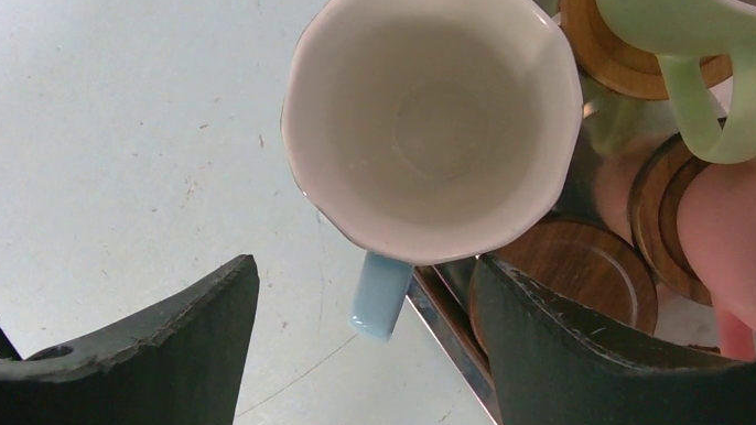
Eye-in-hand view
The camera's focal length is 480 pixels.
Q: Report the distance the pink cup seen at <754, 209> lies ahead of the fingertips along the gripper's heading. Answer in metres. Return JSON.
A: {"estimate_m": 0.011}
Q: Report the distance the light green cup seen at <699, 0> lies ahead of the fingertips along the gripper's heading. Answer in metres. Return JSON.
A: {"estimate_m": 0.040}
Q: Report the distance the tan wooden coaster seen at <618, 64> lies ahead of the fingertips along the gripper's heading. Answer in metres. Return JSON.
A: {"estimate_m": 0.107}
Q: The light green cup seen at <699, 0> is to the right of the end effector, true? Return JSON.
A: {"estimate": true}
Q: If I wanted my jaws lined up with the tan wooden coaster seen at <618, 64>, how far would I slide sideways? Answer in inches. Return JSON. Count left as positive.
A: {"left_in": -4.5}
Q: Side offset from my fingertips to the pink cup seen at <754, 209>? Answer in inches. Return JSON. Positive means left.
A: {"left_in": -4.8}
